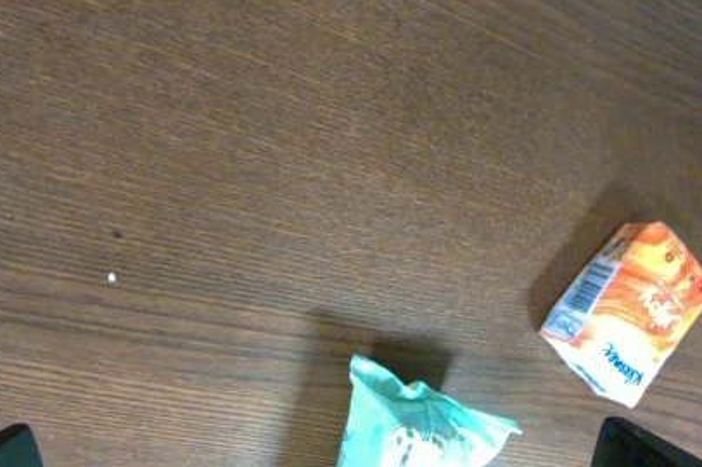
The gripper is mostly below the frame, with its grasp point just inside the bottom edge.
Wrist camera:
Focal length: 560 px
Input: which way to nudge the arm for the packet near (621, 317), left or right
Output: right
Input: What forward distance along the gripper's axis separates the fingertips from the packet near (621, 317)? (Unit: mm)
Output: 147 millimetres
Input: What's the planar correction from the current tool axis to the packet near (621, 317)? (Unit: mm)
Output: right by 138 millimetres and down by 66 millimetres
